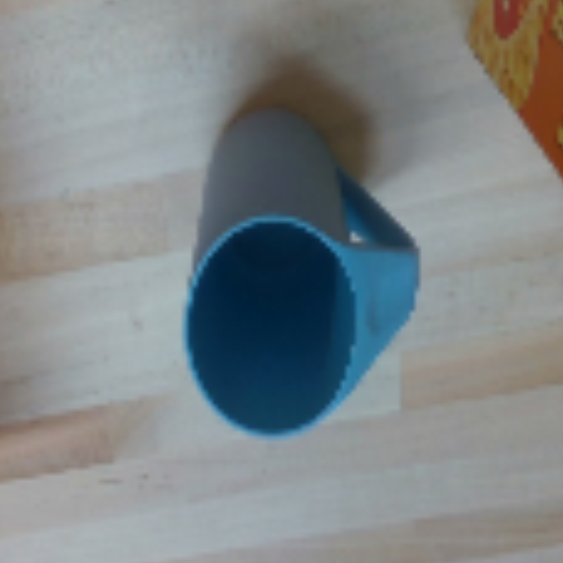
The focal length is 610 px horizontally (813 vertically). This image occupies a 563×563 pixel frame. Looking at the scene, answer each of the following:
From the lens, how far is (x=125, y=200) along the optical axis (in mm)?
376

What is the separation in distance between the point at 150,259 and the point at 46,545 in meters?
0.197

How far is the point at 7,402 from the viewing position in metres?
0.423

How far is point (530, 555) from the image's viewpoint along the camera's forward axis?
1.509ft

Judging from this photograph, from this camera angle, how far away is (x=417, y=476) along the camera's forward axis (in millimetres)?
438

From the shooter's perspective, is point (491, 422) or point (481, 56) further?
point (491, 422)

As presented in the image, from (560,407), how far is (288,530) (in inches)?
7.90

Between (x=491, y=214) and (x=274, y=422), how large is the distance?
18.2 centimetres

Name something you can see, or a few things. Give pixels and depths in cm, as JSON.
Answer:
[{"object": "orange packet", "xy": [535, 61], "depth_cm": 25.6}]

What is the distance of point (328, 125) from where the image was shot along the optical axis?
0.363m

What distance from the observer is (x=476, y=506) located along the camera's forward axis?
0.445 metres

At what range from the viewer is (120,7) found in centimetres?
34.0

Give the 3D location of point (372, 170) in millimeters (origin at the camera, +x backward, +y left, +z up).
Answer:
(-372, -55, 51)

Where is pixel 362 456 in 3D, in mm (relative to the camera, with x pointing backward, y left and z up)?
(-433, -58, -93)

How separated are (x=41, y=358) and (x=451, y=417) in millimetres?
280

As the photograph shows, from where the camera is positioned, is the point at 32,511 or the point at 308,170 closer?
the point at 308,170

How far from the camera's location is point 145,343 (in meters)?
0.408
